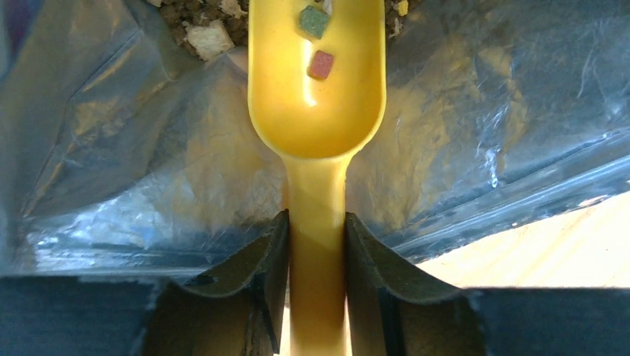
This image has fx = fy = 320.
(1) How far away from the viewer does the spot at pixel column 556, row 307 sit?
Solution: about 33 millimetres
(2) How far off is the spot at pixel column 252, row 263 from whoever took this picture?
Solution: about 86 millimetres
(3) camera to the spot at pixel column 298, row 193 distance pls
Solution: about 122 millimetres
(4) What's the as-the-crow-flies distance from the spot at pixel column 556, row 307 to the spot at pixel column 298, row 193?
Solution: about 95 millimetres
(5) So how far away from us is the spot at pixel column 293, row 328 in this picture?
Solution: about 126 millimetres
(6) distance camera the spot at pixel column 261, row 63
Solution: about 127 millimetres
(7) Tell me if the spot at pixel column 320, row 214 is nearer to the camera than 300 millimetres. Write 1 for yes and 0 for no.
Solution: 1
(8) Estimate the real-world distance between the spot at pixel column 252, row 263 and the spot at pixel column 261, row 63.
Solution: about 81 millimetres
